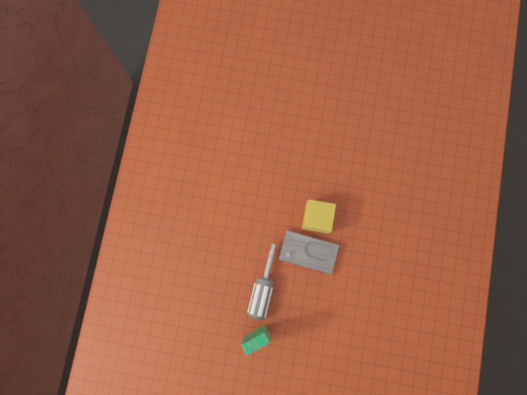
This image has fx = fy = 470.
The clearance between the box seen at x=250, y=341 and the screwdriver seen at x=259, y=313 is 0.3 inches.
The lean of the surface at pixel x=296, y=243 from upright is 90 deg.
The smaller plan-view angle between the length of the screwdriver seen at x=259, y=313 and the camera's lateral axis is 76 deg.
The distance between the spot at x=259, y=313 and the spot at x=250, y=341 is 2.4 inches.
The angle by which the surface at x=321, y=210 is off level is 0 deg.
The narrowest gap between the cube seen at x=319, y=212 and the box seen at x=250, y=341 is 5.6 inches.
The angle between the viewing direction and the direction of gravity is 9 deg.
